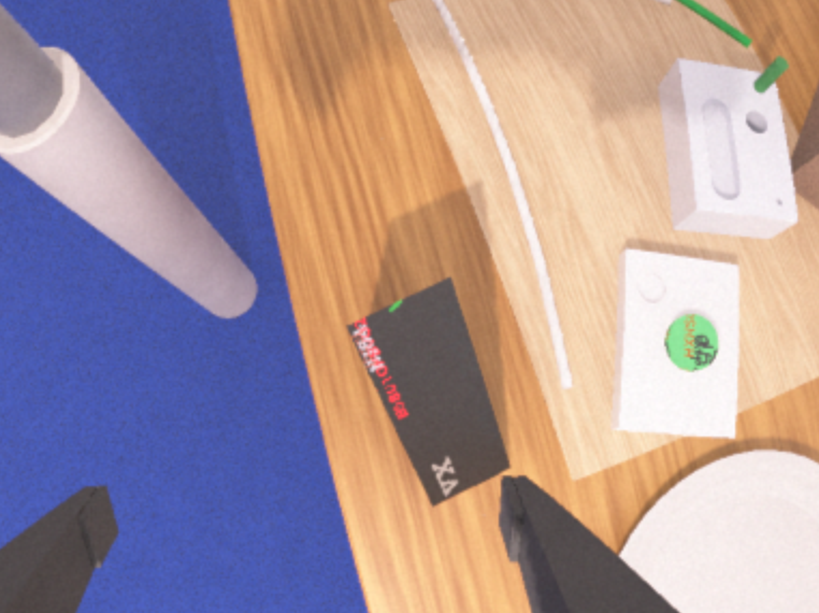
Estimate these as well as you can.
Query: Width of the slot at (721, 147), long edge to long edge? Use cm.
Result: 2.2cm.
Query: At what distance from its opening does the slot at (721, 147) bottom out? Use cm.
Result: 0.8cm.
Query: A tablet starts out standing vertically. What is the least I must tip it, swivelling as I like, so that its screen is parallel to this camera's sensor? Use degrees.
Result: 78 deg.
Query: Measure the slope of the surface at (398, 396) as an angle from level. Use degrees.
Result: 47 deg.
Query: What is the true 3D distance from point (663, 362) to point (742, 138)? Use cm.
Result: 15.8cm.
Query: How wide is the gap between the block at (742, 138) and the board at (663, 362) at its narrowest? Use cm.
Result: 2.3cm.
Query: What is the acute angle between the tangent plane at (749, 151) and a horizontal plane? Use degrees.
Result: 1 deg.
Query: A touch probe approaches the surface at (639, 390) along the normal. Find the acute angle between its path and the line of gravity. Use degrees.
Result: 0 deg.
